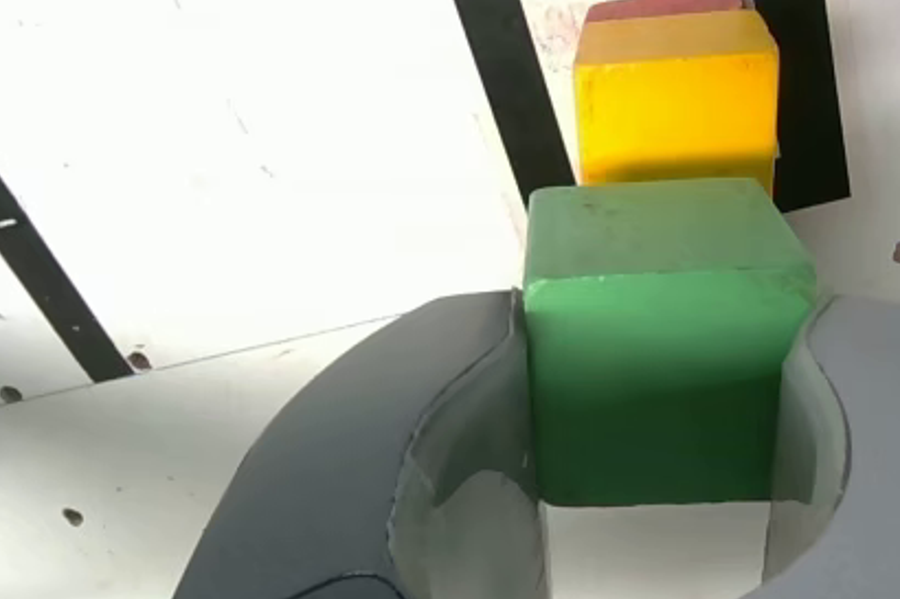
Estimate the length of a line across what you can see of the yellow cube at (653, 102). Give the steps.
Real span ≈ 3.9 cm
Edge pixels: (578, 102), (778, 102)
Span in pixels = 778 - 578 = 200 px
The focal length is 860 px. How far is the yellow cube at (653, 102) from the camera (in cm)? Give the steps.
Distance = focal length × real span / span in pixels = 860 × 3.9 / 200 = 16.8 cm
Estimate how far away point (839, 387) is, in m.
0.087
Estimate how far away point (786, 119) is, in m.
0.248
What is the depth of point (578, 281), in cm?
10.9
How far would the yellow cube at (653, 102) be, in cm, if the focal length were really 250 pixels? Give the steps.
Distance = focal length × real span / span in pixels = 250 × 3.9 / 200 = 4.9 cm
